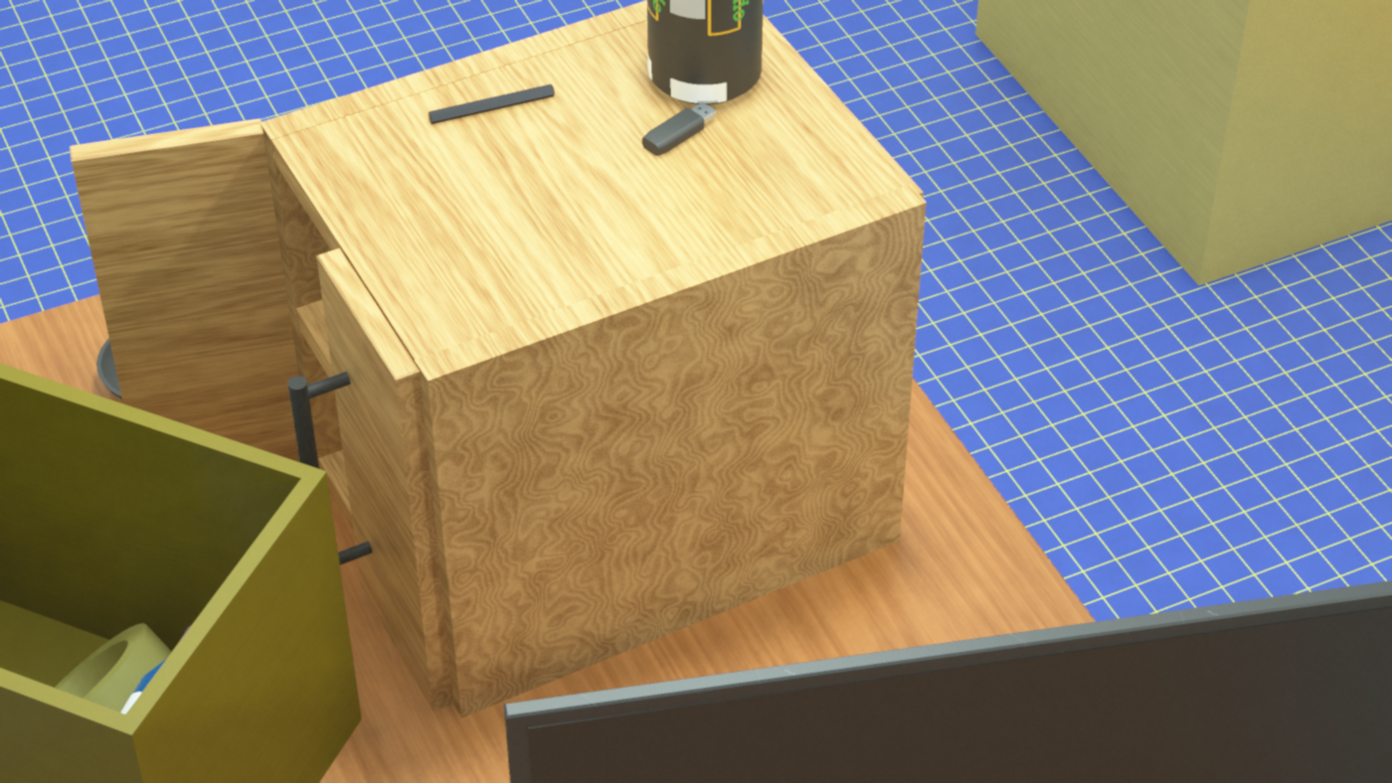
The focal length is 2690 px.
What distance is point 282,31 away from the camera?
3.553m

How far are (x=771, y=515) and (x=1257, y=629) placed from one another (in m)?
0.528

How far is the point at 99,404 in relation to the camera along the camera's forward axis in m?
1.522

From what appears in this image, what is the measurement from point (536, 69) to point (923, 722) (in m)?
0.599

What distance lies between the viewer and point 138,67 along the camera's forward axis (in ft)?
11.479

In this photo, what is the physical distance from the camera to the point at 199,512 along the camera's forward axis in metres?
1.545

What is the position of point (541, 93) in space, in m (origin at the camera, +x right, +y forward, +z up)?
(-0.092, 1.602, 0.178)

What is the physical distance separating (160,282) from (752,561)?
0.404m

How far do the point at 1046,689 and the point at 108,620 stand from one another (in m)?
0.714

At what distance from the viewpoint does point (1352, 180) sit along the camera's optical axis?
3.189 meters

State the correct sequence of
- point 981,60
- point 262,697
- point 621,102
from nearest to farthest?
1. point 262,697
2. point 621,102
3. point 981,60

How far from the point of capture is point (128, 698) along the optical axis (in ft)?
5.073

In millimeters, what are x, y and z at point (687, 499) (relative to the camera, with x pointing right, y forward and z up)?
(-5, 1609, -65)

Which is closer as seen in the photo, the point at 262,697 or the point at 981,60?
the point at 262,697

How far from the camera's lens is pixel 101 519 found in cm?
159.2

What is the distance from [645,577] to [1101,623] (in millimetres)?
523

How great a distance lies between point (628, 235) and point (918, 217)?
0.168 metres

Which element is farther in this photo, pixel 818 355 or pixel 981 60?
pixel 981 60

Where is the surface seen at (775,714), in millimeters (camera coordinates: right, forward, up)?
(34, 1153, -139)

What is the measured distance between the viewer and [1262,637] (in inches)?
46.27

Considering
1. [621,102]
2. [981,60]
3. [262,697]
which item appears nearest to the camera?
[262,697]

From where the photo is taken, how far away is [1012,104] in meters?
3.442
